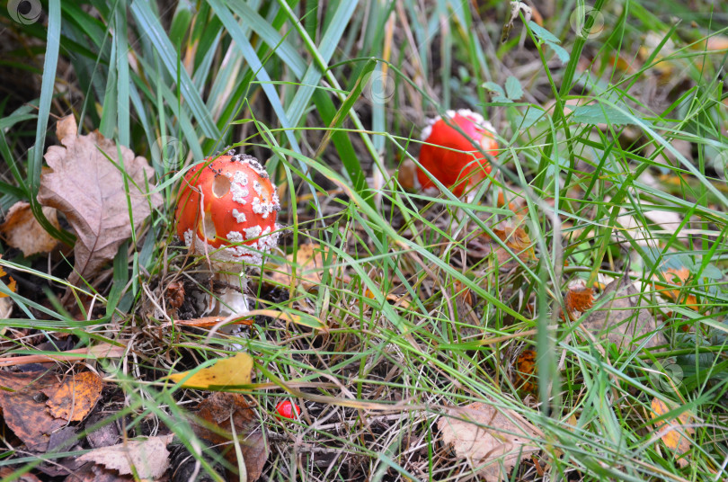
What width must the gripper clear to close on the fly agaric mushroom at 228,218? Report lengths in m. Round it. 0.06 metres.
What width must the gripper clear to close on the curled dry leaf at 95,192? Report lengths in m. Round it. 0.07 metres.
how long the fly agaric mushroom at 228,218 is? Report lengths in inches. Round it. 4 inches.
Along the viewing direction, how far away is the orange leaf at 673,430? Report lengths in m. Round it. 0.40 metres.
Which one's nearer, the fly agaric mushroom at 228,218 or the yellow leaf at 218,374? The yellow leaf.
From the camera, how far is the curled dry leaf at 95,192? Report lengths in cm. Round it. 49 centimetres.
